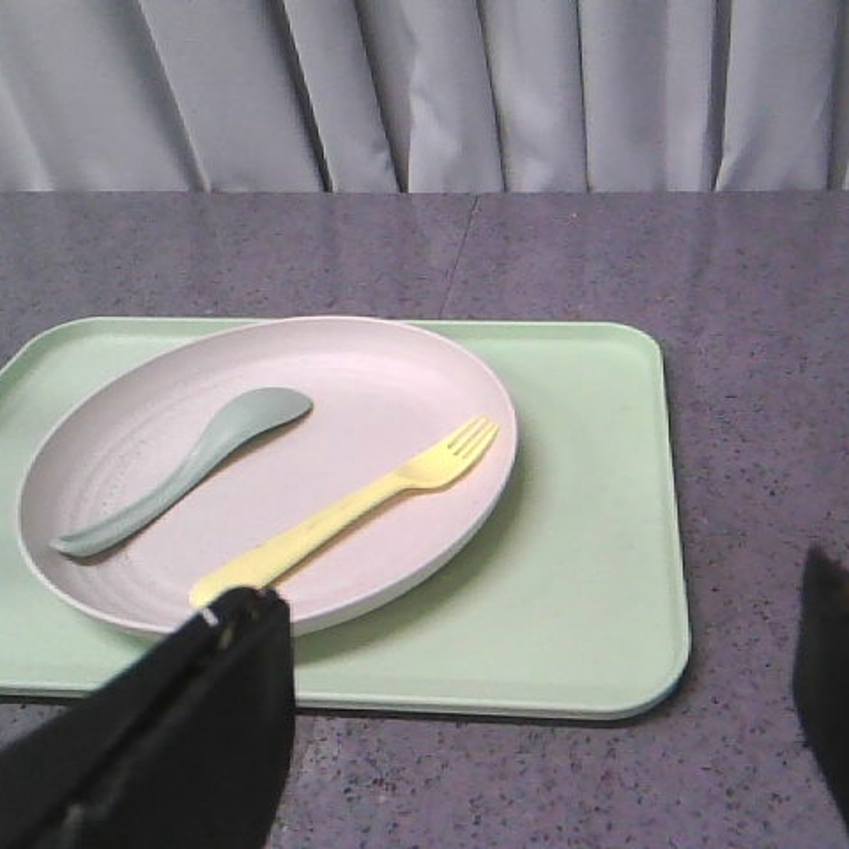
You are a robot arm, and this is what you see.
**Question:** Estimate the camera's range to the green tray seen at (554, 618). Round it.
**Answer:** ~36 cm

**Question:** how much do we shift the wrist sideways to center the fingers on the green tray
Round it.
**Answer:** 1 cm to the right

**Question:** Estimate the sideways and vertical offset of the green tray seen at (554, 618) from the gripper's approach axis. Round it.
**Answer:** 1 cm to the right / 14 cm down

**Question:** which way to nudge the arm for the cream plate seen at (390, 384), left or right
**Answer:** Left

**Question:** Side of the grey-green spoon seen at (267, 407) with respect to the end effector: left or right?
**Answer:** Left

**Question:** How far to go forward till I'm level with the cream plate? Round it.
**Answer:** ~36 cm

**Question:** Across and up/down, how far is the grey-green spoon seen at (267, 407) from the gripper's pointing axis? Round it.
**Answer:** 14 cm to the left / 9 cm down

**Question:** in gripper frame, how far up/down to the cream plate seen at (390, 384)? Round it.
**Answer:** 9 cm down

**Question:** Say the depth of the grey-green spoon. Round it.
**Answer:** ~46 cm

